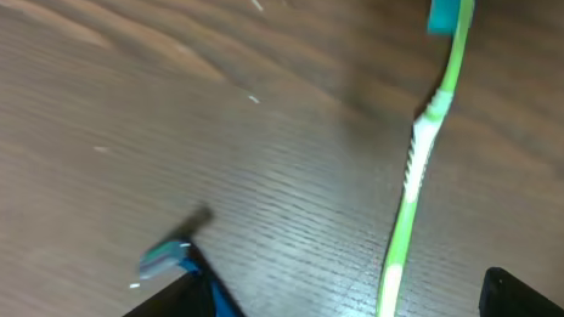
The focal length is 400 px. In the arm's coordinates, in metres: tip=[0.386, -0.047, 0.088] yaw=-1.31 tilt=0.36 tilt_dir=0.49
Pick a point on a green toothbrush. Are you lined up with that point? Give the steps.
Green toothbrush: pixel (451, 11)
Spot straight below the gripper: (353, 197)
Gap right in the picture: about 0.041 m
Gap up in the picture: about 0.084 m
Picture right, in the arm's axes = (cos(yaw), sin(yaw)) = (cos(-1.31), sin(-1.31)) = (0.258, -0.966)
Picture up, in the arm's axes = (-sin(yaw), cos(yaw)) = (0.966, 0.258)
Move = gap right * picture right + gap up * picture up = 0.041 * (0.258, -0.966) + 0.084 * (0.966, 0.258) = (0.092, -0.018) m
Goal = tip + move = (0.386, -0.047) + (0.092, -0.018) = (0.478, -0.065) m
Distance to move = sqrt(0.092^2 + (-0.018)^2) = 0.094 m
Lined up (within 0.02 m)? 0.094 >= 0.02, so no
